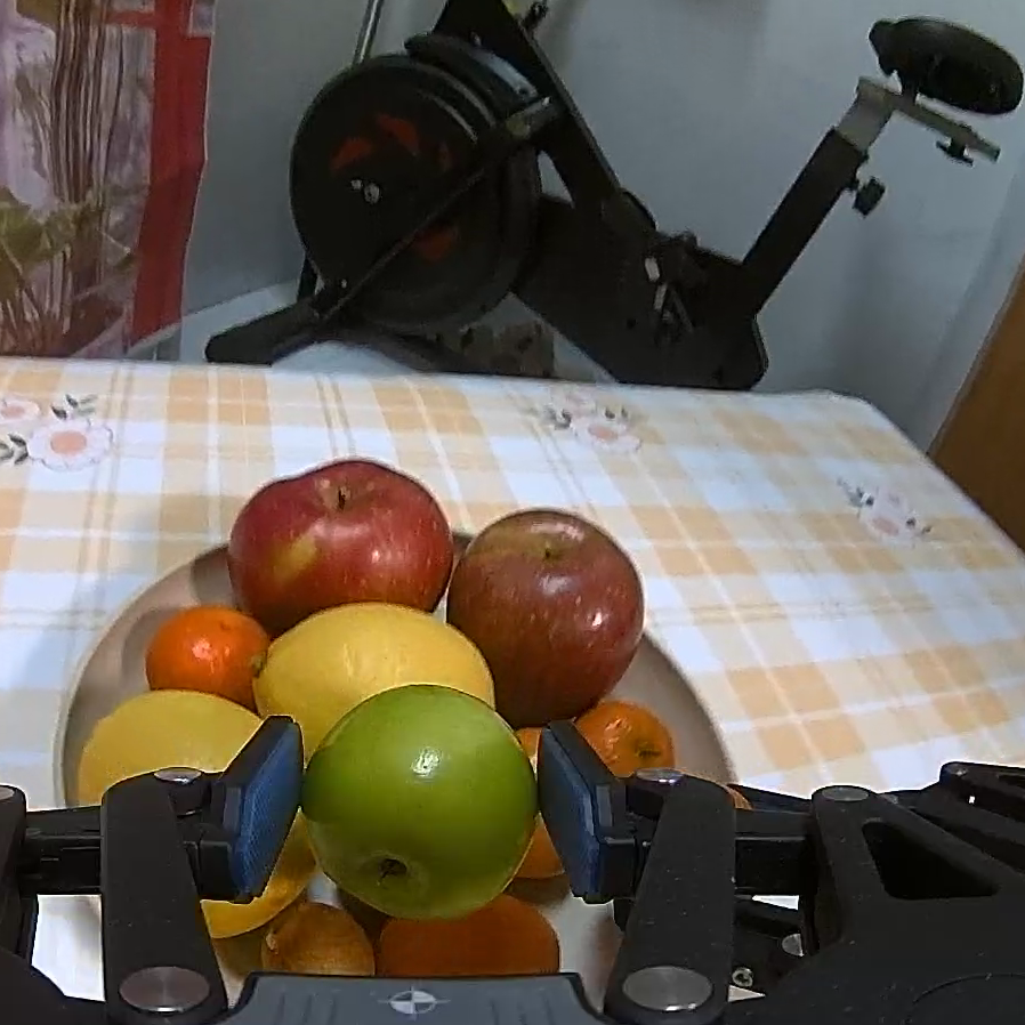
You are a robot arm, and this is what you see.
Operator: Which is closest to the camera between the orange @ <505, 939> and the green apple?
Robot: The green apple
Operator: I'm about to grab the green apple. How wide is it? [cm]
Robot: 4.1cm
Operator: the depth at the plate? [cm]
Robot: 23.7cm
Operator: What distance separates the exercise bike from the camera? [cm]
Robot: 127.1cm
